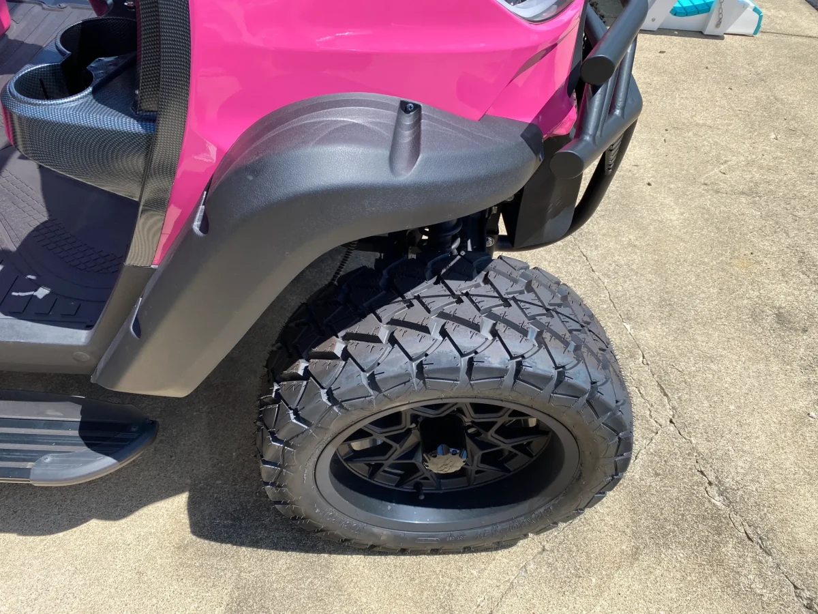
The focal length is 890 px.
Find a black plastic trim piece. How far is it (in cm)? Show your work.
Location: (308, 218)
Edges: (95, 372), (511, 120)
Size in the image = sqrt((511 - 95)**2 + (372 - 120)**2) = 486 px
True size ~ 68.0 cm
Depth = focal length * true size / size in the image = 890 * 68.0 / 486 = 124.5 cm
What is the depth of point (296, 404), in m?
1.44
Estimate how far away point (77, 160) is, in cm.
132.3
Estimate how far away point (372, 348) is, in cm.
141.0
